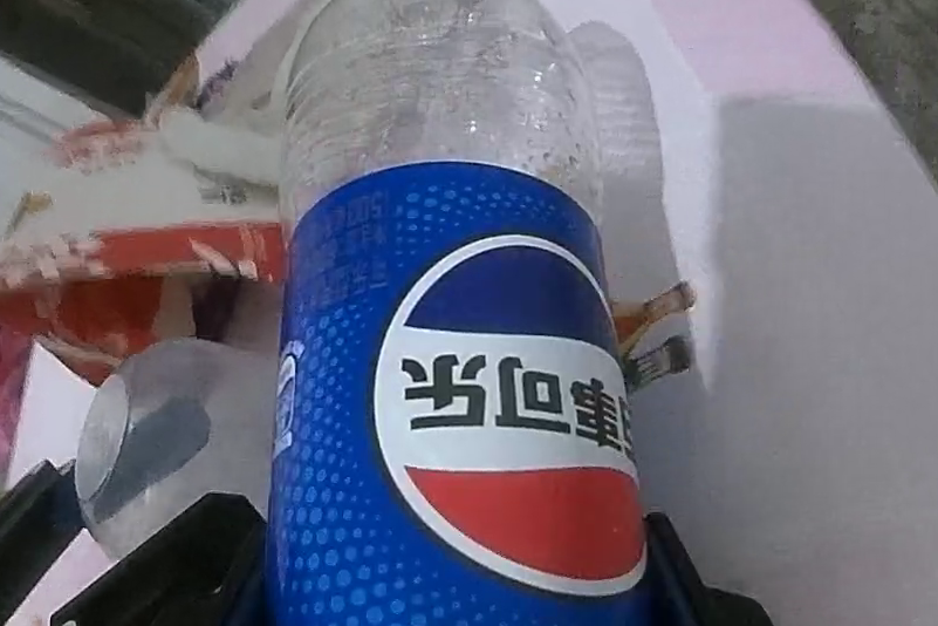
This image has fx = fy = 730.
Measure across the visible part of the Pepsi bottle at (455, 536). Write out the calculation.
Physical size ≈ 5.3 cm
Edge pixels: (269, 539), (643, 533)
Size in the image = sqrt((643 - 269)^2 + (539 - 533)^2) = 374 px
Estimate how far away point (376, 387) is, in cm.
9.8
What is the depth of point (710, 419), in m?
0.127
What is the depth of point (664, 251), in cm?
14.8
